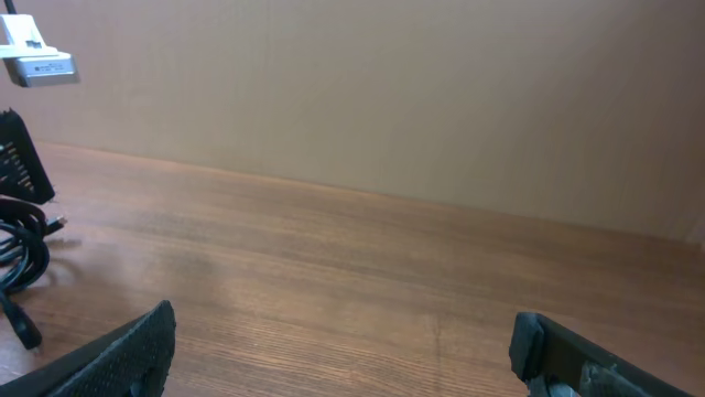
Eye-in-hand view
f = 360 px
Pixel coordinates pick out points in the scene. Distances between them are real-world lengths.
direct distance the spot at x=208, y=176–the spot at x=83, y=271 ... 27.2 centimetres
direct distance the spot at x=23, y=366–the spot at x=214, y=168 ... 42.2 centimetres
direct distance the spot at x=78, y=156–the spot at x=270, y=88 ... 37.1 centimetres
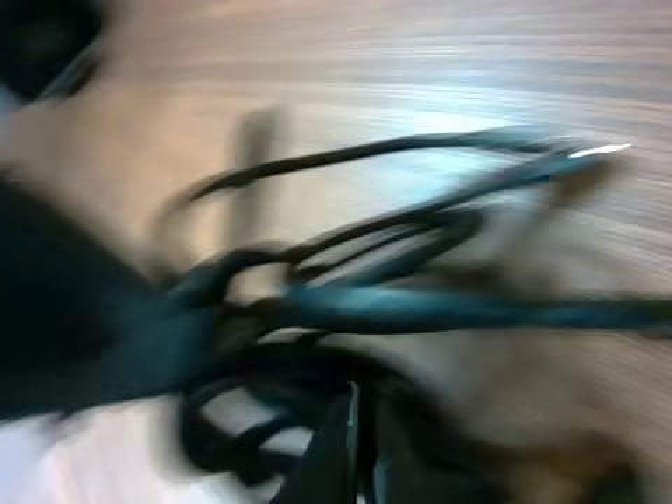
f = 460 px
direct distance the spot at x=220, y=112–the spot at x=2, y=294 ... 28.6 centimetres
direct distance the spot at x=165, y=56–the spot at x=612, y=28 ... 40.9 centimetres
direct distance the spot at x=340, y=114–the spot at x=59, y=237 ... 18.7 centimetres
